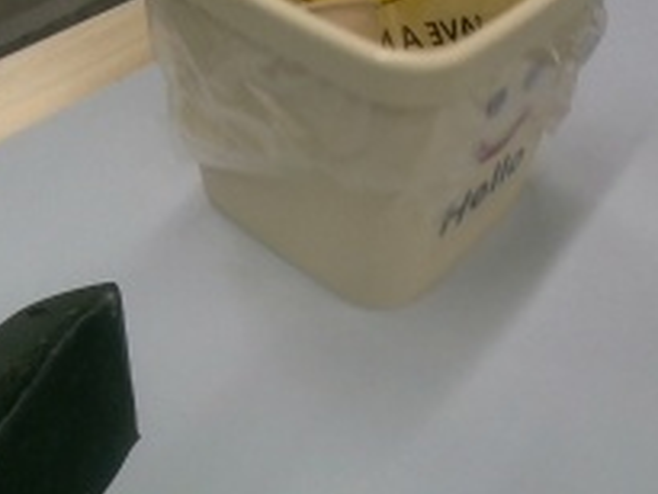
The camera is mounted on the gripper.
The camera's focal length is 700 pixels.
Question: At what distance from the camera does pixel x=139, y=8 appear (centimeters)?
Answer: About 54.1 centimeters

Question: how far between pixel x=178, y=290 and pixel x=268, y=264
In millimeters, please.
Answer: About 45 millimeters

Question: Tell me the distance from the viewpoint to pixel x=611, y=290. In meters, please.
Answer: About 0.345 meters

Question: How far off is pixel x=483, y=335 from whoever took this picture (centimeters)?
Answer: About 32.6 centimeters

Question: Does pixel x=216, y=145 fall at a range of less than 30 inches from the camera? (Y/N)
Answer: Y

